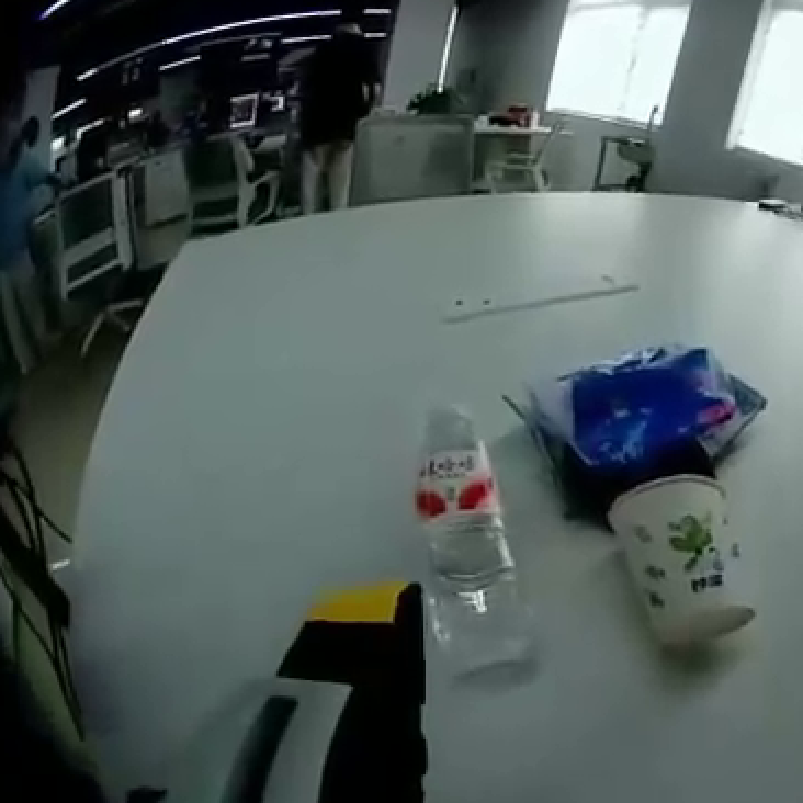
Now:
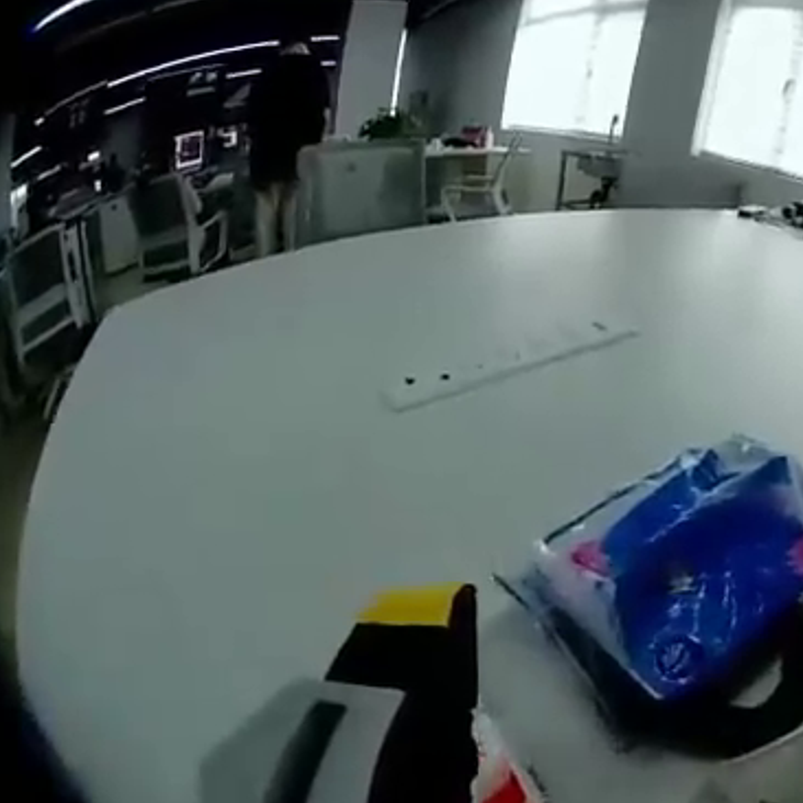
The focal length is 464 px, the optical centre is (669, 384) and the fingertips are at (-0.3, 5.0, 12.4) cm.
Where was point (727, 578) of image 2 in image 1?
[649, 412]
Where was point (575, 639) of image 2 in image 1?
[549, 435]
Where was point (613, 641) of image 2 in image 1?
[569, 435]
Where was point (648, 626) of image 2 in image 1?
[592, 428]
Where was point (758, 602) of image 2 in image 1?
[668, 431]
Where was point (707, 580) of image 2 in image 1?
[639, 412]
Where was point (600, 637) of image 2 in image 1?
[563, 434]
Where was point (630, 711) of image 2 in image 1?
[572, 479]
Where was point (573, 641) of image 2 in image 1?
[547, 439]
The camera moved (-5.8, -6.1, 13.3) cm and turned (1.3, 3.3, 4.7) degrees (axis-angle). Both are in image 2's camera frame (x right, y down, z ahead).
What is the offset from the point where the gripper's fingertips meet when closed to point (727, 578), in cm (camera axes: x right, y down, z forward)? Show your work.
Same point in image 1: (649, 412)
Lens distortion: too large to triangulate
Depth by eye ≈ 20.9 cm
Right of the camera ≈ 2.8 cm
Down from the camera ≈ 9.3 cm
Offset = (right, down, depth) − fingertips = (2.8, 9.3, 20.9) − (-0.3, 5.0, 12.4) = (3.1, 4.3, 8.5) cm
Would the fingertips close on that exact spot? no
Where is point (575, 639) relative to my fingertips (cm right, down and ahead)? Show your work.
Same point in image 1: (549, 435)
Lens distortion: too large to triangulate
Depth by eye ≈ 18.1 cm
Right of the camera ≈ -4.2 cm
Down from the camera ≈ 11.3 cm
Offset = (right, down, depth) − fingertips = (-4.2, 11.3, 18.1) − (-0.3, 5.0, 12.4) = (-3.9, 6.3, 5.7) cm
Would the fingertips close on that exact spot? no
